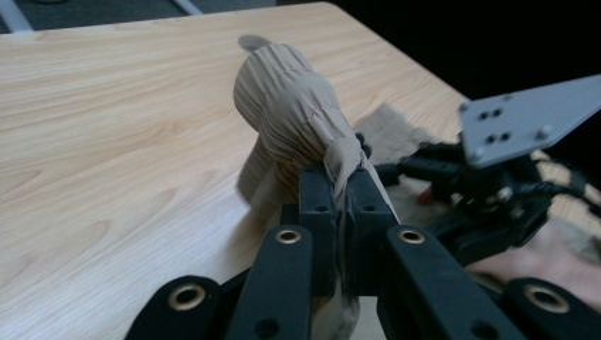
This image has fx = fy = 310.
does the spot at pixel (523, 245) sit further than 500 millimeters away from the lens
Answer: No
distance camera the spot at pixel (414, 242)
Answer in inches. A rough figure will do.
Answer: Close to 3 inches.
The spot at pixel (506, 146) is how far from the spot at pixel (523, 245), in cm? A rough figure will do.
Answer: roughly 8 centimeters
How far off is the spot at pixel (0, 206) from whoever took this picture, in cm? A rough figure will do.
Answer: That's 20 centimeters.
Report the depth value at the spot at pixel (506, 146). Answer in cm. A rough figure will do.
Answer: It's 17 centimeters away.
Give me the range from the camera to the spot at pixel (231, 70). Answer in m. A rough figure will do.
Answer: Close to 0.36 meters.
